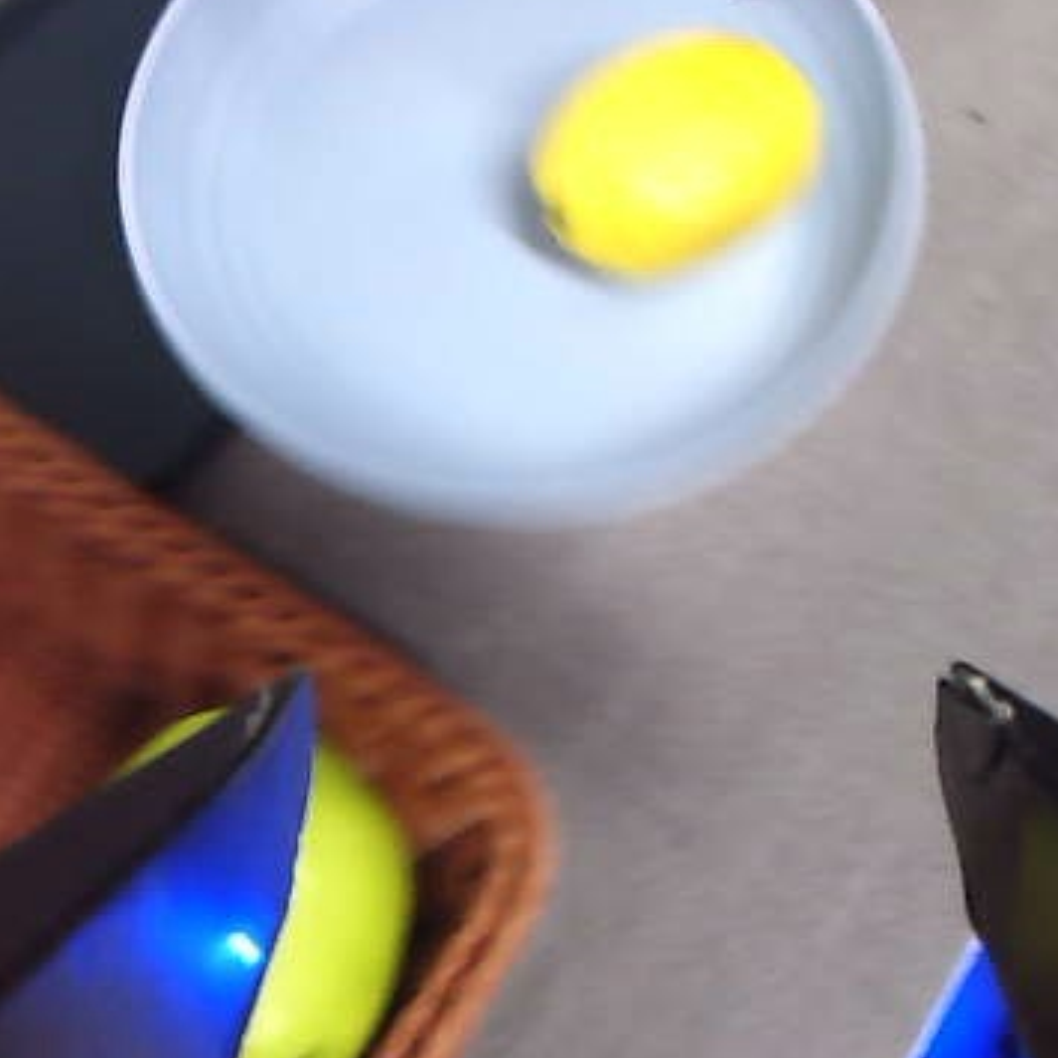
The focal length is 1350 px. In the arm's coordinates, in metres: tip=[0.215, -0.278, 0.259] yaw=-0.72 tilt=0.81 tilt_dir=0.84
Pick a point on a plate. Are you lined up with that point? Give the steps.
Plate: at (344, 227)
Going straight down, the gripper lands at: (619, 952)
Error right in the picture ~ -0.078 m
Error up in the picture ~ 0.187 m
Picture right, in the arm's axes = (cos(yaw), sin(yaw)) = (cos(-0.72), sin(-0.72)) = (0.752, -0.659)
Picture up, in the arm's axes = (-sin(yaw), cos(yaw)) = (0.659, 0.752)
Move = error right * picture right + error up * picture up = -0.078 * (0.752, -0.659) + 0.187 * (0.659, 0.752) = (0.065, 0.192) m
New position = tip + move = (0.215, -0.278) + (0.065, 0.192) = (0.280, -0.086) m
Length of the move = sqrt(0.065**2 + 0.192**2) = 0.203 m
Lined up (within 0.02 m)? 0.203 >= 0.02, so no
